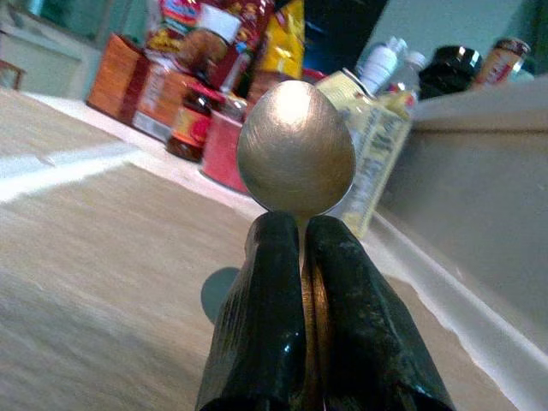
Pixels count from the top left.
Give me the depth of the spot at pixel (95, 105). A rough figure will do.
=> 0.57 m.
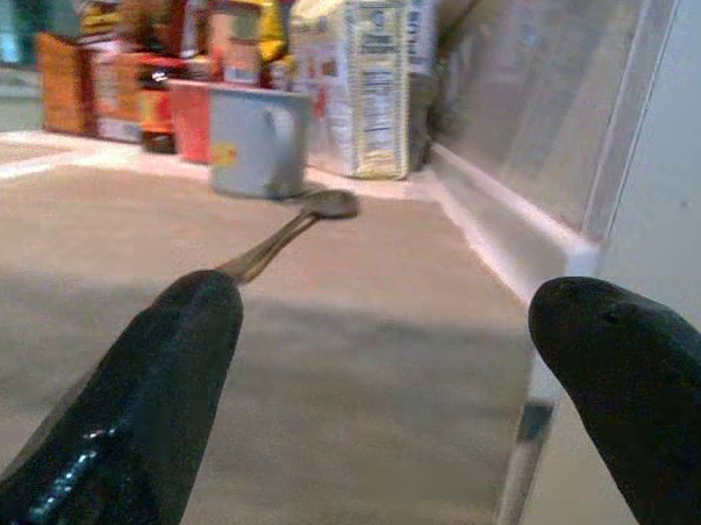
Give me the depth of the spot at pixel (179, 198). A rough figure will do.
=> 0.35 m.
